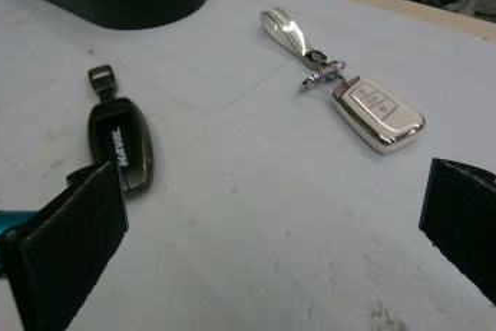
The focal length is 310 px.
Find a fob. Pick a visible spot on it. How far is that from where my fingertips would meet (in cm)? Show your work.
Where the fingertips would meet: at (263, 182), depth ~ 11.2 cm
Fob: at (118, 131), depth ~ 21.4 cm
Forward = object depth - fingertip depth = 21.4 - 11.2 = 10.2 cm
Right of the fingertips ~ -9.2 cm
Down from the fingertips ~ -2.8 cm
Distance = sqrt(forward**2 + right**2 + down**2) = sqrt(10.2**2 + (-9.2)**2 + (-2.8)**2) = 14.0 cm
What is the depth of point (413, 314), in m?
0.145
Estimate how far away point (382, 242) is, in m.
0.169
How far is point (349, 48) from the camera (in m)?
0.292
